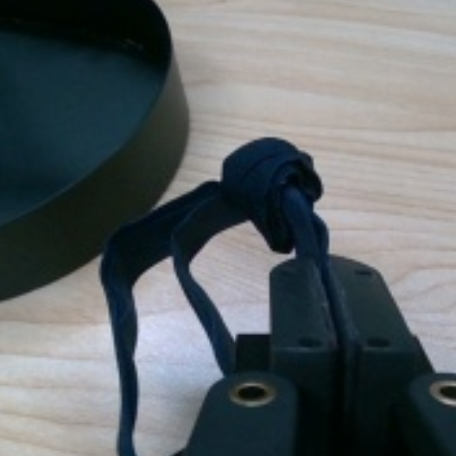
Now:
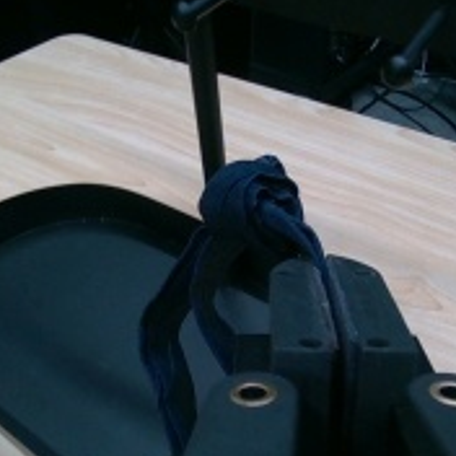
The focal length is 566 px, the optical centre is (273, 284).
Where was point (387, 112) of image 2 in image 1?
out of view
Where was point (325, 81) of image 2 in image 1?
out of view
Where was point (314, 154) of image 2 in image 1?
out of view
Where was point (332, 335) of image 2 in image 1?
on the gripper
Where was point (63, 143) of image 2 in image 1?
out of view
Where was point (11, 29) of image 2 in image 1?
out of view
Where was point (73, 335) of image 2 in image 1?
out of view
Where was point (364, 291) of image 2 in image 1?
on the gripper
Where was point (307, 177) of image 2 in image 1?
out of view
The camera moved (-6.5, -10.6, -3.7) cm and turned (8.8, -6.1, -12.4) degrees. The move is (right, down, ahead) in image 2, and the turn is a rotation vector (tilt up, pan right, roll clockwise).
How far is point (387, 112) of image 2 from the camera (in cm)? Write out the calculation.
Same point in image 1: out of view, so can't triangulate
Depth ≈ 172.4 cm
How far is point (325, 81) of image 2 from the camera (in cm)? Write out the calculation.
Same point in image 1: out of view, so can't triangulate
Depth ≈ 160.4 cm
